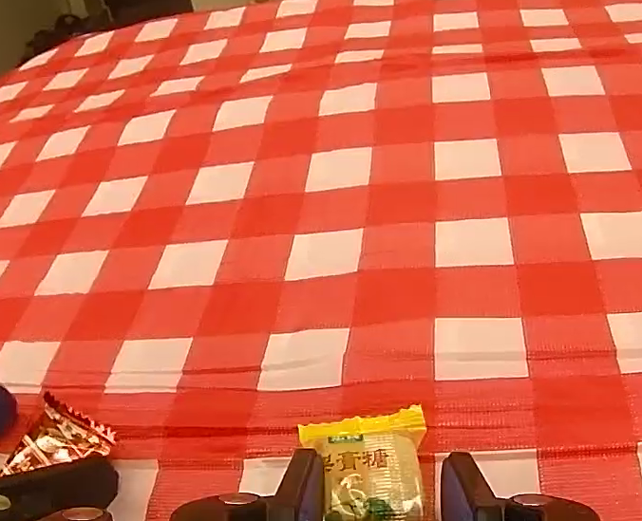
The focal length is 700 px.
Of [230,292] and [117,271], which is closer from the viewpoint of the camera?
[230,292]

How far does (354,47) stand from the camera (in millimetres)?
408

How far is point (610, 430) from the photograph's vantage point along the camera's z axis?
7.08 inches

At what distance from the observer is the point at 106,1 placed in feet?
9.945

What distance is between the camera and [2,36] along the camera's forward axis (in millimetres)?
2481

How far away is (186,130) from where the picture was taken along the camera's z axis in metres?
0.362

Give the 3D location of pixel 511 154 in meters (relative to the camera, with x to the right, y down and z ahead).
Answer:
(0.079, -0.045, 0.289)

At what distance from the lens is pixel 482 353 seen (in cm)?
21.1

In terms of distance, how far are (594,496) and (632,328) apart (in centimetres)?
6.2

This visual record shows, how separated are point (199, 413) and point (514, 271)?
11.4 centimetres

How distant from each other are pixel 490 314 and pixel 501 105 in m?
0.137

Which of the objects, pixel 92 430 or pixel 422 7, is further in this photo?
pixel 422 7

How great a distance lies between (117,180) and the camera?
342 mm

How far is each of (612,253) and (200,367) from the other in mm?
146

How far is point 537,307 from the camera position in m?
0.221

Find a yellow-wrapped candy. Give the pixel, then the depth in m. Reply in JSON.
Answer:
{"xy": [374, 476], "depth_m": 0.129}

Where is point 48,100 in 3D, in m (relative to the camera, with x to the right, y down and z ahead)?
(-0.188, -0.111, 0.456)
